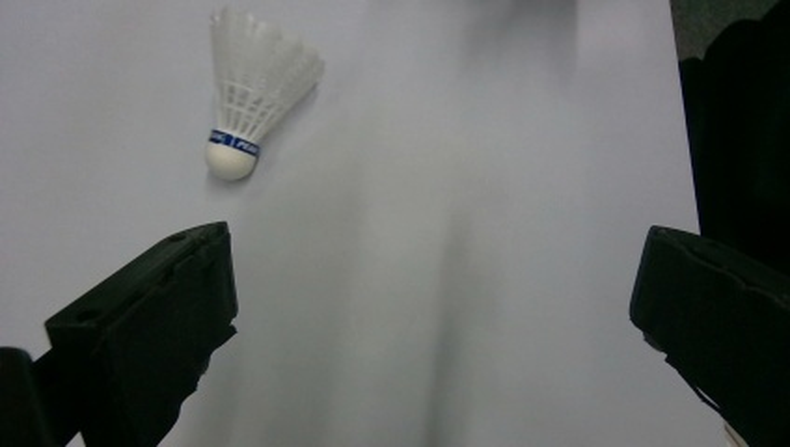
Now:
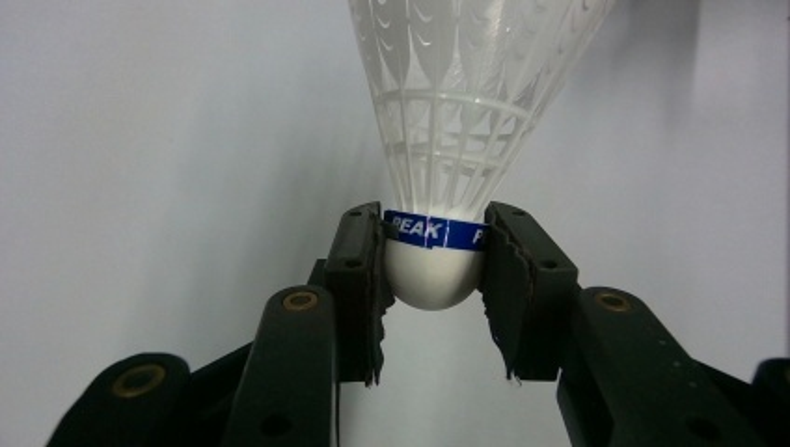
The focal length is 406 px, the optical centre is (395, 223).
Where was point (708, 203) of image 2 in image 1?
[609, 146]
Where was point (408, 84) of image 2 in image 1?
moved
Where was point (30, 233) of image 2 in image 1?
[5, 232]
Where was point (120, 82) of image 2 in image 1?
[86, 106]
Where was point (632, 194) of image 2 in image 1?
[534, 145]
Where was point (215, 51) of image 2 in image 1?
[164, 73]
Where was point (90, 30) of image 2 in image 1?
[65, 70]
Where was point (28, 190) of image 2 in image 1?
[6, 198]
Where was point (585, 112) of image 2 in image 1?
[485, 82]
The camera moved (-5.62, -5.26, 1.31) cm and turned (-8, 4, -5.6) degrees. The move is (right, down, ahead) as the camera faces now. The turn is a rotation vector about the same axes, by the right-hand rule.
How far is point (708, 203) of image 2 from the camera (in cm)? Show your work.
Match in image 1: (609, 146)
Lens distortion: small
Corrected for the turn = (609, 146) rotated by (8, -4, 5.6) degrees = (589, 109)
Shift in x = 589 - 708 = -119 px
Pixels from centre = 589 - 395 = 194 px
Depth = (focal length * move right - pixels from centre * move ahead) / shift = (406 * (-5.62) - 194 * 1.31) / (-119) = (-2281.72 - 254.14) / (-119) = -2535.86 / (-119) = 21.3 cm
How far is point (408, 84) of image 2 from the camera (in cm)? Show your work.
Match in image 1: it moved, so can't triangulate
Estimated depth ≈ 6.9 cm
